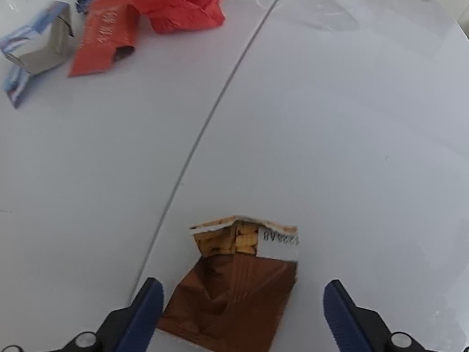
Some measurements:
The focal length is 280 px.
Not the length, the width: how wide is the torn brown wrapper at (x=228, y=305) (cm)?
4.3
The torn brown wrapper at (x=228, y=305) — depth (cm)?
11.1
